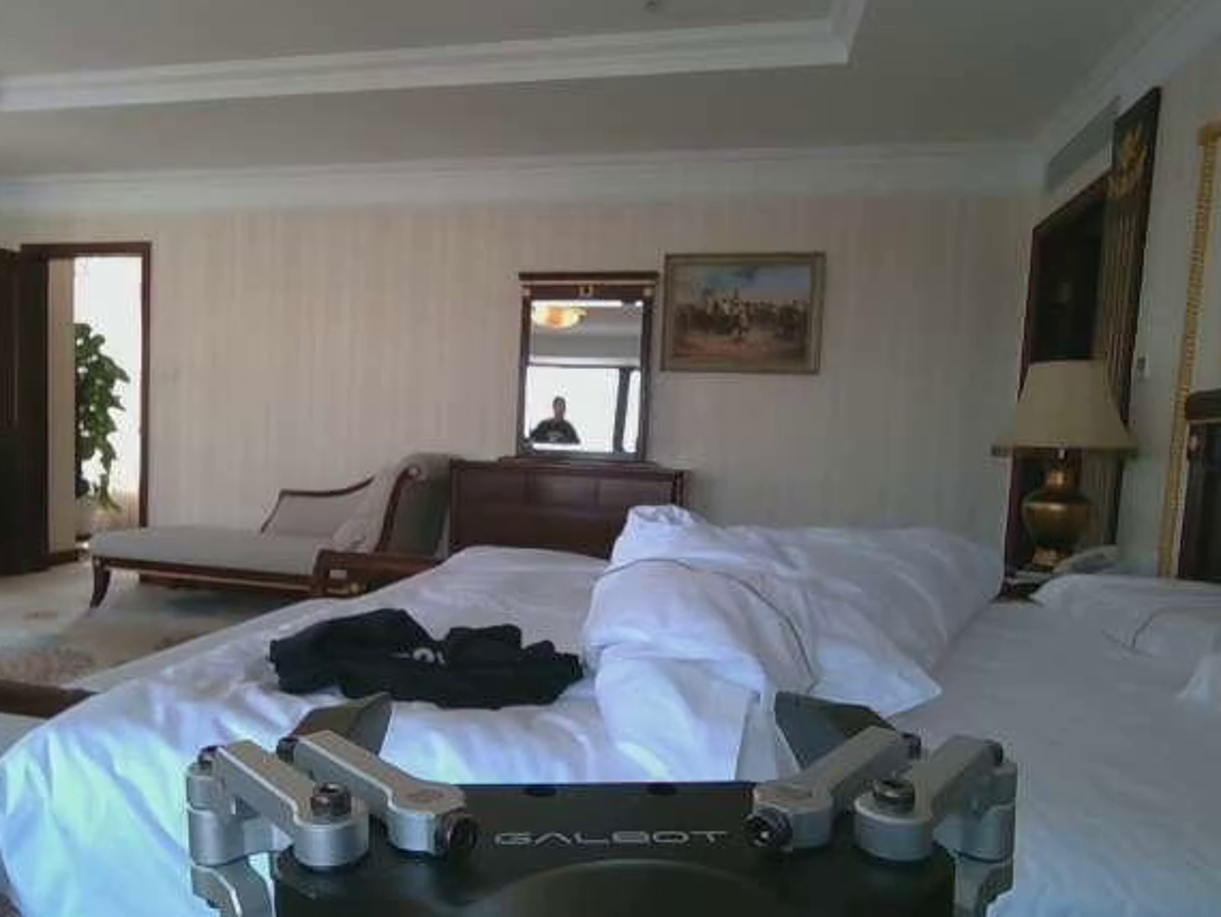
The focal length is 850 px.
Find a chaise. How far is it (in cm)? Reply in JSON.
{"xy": [390, 510], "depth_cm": 399.5}
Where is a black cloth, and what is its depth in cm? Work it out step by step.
Location: (367, 654)
Edges: (270, 644), (580, 671)
Apparent size = √((580 − 270)² + (671 − 644)²) = 311 px
Actual size ≈ 44.6 cm
Depth = focal length × actual size ÷ apparent size = 850 × 44.6 ÷ 311 = 121.9 cm
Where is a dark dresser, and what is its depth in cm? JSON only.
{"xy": [519, 504], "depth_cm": 412.1}
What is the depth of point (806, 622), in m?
1.101
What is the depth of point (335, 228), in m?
4.727
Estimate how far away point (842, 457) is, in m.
4.213
